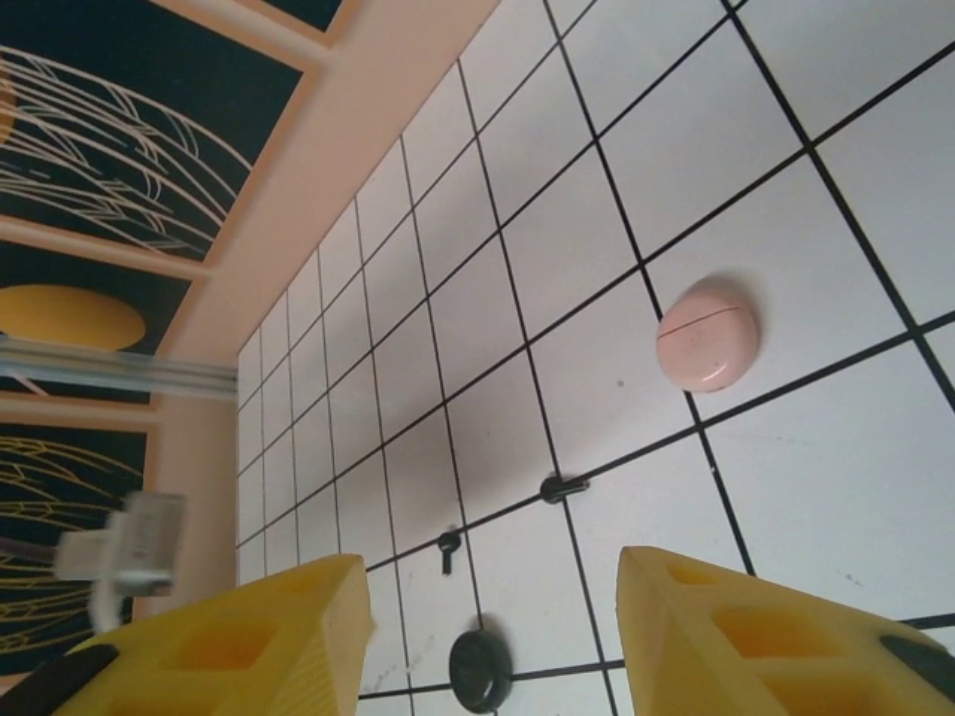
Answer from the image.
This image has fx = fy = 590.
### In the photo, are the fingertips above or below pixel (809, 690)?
Above.

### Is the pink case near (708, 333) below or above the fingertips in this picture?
Above.

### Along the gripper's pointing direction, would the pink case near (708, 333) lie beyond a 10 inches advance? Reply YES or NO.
NO.

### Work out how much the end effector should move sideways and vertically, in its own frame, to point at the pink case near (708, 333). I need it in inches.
4.2 inches right / 1.5 inches down.

